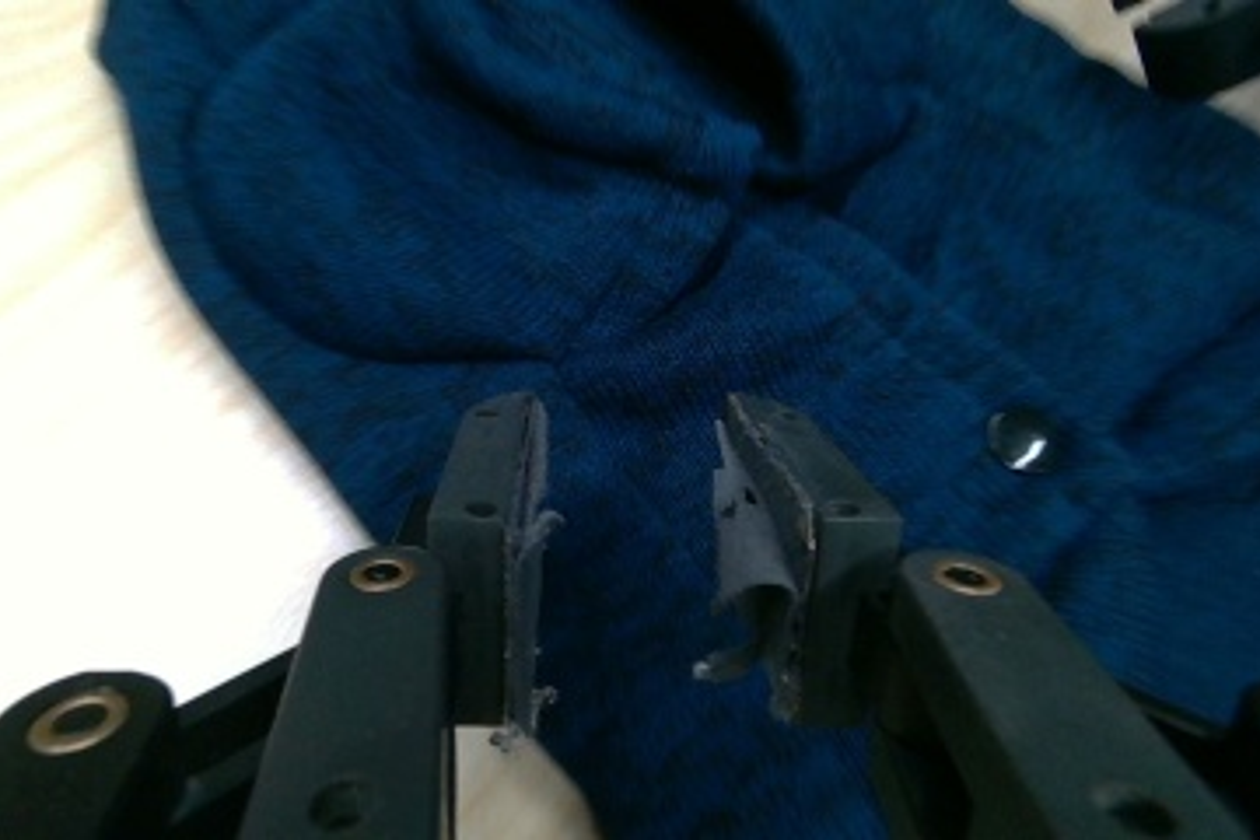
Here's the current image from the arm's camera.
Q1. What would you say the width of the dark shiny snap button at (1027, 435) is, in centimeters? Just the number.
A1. 1.2

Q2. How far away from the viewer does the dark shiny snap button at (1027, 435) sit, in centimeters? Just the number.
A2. 13.0

